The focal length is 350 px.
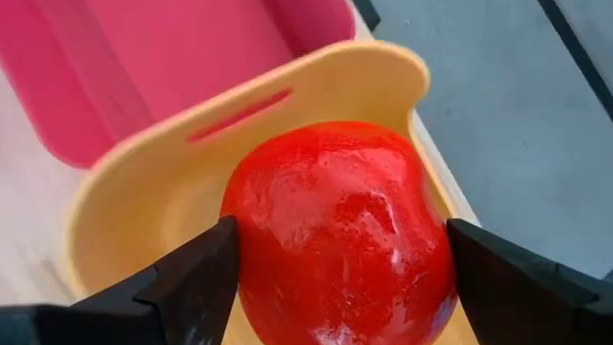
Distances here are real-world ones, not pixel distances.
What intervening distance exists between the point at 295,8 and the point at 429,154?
101 mm

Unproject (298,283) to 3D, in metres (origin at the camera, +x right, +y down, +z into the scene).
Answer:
(-0.002, 0.028, 0.088)

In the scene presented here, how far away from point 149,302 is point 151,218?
11.0 centimetres

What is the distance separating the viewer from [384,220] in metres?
0.087

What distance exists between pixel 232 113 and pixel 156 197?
0.058 meters

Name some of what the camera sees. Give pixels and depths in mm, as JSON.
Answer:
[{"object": "glossy red tomato", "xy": [333, 238], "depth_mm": 87}]

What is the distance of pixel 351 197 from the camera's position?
0.292ft

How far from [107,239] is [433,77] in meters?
1.245

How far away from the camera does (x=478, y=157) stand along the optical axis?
3.909ft

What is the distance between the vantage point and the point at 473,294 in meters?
0.087

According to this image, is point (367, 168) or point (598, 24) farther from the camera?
point (598, 24)

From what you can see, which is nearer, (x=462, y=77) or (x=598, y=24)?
(x=462, y=77)

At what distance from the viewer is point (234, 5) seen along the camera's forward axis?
0.203 metres

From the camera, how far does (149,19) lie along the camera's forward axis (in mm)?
193

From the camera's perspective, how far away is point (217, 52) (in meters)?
0.198

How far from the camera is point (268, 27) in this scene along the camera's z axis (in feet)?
0.671

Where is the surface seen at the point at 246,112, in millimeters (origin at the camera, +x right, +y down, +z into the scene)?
(-23, -23, 133)
